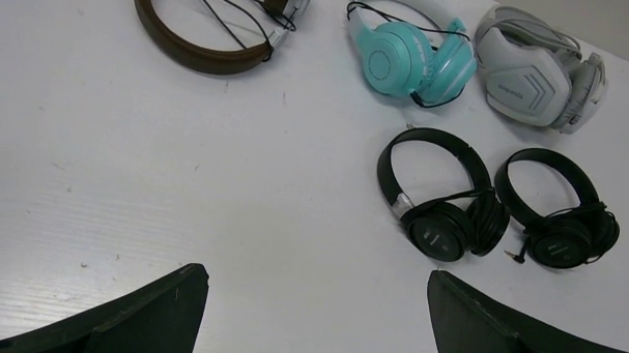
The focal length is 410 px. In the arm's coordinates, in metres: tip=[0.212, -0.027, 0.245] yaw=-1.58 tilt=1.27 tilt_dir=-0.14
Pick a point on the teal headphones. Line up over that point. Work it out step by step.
Teal headphones: pixel (401, 64)
Where the gripper would land: (221, 335)
Error right in the picture ≈ 0.158 m
Error up in the picture ≈ 0.298 m
Picture right, in the arm's axes = (cos(yaw), sin(yaw)) = (cos(-1.58), sin(-1.58)) = (-0.009, -1.000)
Picture up, in the arm's axes = (-sin(yaw), cos(yaw)) = (1.000, -0.009)
Move = error right × picture right + error up × picture up = 0.158 × (-0.009, -1.000) + 0.298 × (1.000, -0.009) = (0.297, -0.161) m
Target = tip + move = (0.212, -0.027) + (0.297, -0.161) = (0.509, -0.188) m
Distance to move = √(0.297² + (-0.161)²) = 0.338 m
Lined up already (within 0.02 m)? 0.338 ≥ 0.02, so no
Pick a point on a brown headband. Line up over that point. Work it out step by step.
Brown headband: pixel (201, 59)
Where the gripper would land: (221, 335)
Error right in the picture ≈ -0.051 m
Error up in the picture ≈ 0.267 m
Picture right, in the arm's axes = (cos(yaw), sin(yaw)) = (cos(-1.58), sin(-1.58)) = (-0.009, -1.000)
Picture up, in the arm's axes = (-sin(yaw), cos(yaw)) = (1.000, -0.009)
Move = error right × picture right + error up × picture up = -0.051 × (-0.009, -1.000) + 0.267 × (1.000, -0.009) = (0.267, 0.049) m
Target = tip + move = (0.212, -0.027) + (0.267, 0.049) = (0.479, 0.022) m
Distance to move = √(0.267² + 0.049²) = 0.271 m
Lined up already (within 0.02 m)? 0.271 ≥ 0.02, so no
